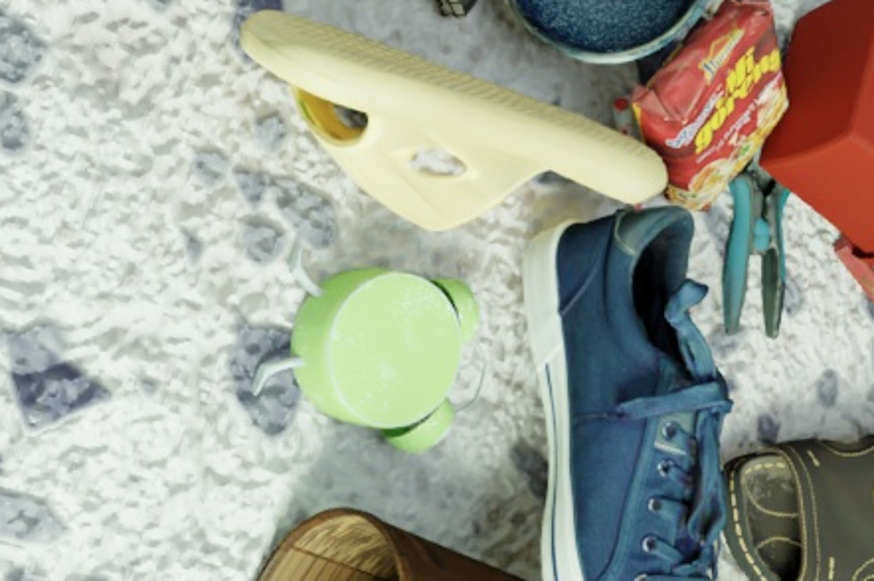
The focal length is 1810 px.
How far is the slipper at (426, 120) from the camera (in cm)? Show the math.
Opposite edges: (241, 36), (665, 189)
Physical span across the line of sight ≈ 23.1 cm
Span in the image = √((665 − 241)² + (189 − 36)²) = 451 px
Depth = focal length × physical span / span in the image = 1810 × 23.1 / 451 = 92.7 cm
